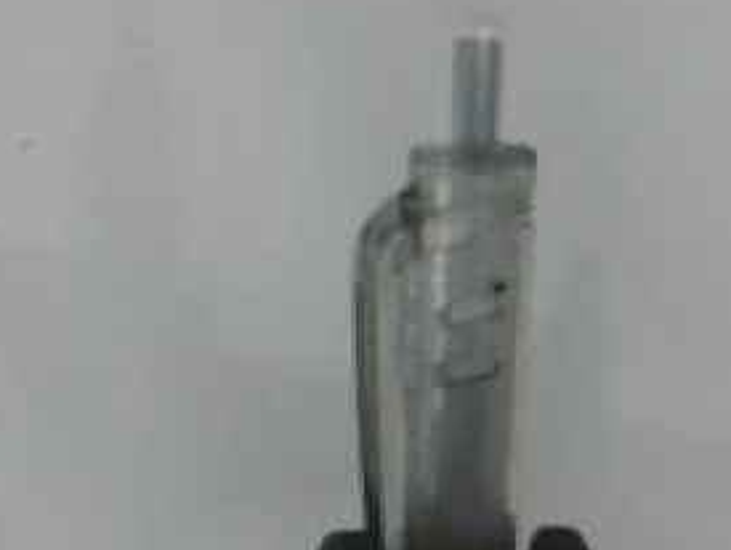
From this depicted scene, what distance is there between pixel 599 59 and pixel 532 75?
0.036 ft

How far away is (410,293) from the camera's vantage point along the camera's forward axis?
106 millimetres

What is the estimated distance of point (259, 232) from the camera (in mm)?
215

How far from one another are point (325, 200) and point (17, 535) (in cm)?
7.8

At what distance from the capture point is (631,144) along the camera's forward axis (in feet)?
0.681

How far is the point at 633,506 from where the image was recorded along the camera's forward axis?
0.217 meters

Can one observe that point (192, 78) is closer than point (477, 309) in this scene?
No

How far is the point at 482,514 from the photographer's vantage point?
10.9 cm

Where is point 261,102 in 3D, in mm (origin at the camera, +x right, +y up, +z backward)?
(-17, 28, -212)

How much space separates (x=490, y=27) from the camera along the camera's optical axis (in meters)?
0.206

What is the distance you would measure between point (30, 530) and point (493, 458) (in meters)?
0.139

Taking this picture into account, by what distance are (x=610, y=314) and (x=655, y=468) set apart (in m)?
0.027

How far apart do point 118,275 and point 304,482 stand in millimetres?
46

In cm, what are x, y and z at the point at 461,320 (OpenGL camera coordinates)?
(0.8, -0.4, -10.5)

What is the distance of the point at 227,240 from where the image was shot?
21.6 cm

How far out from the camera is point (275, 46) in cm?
21.0

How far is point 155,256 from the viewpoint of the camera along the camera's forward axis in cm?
21.7

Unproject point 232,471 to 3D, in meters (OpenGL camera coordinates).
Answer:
(-0.022, -0.033, -0.221)
